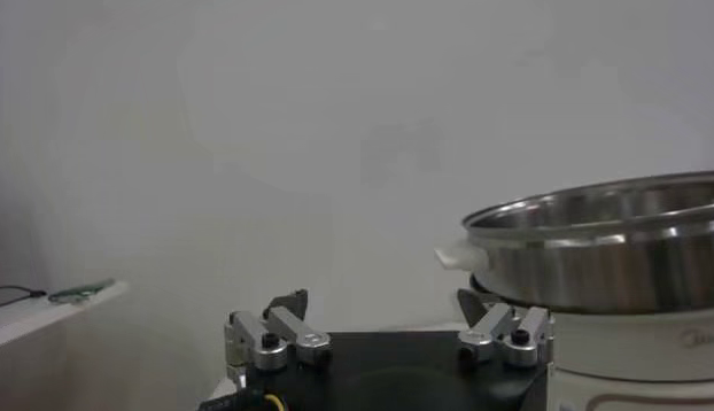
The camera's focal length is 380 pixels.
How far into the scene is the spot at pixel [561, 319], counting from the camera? Approximately 0.302 meters.
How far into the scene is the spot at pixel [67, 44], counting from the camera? Approximately 0.714 meters.
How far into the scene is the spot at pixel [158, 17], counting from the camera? Approximately 0.702 meters.
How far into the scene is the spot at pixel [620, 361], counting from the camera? Approximately 0.281 meters.
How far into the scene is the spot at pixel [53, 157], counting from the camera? Approximately 0.729 meters.
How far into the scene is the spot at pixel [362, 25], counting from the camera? Approximately 0.688 meters.
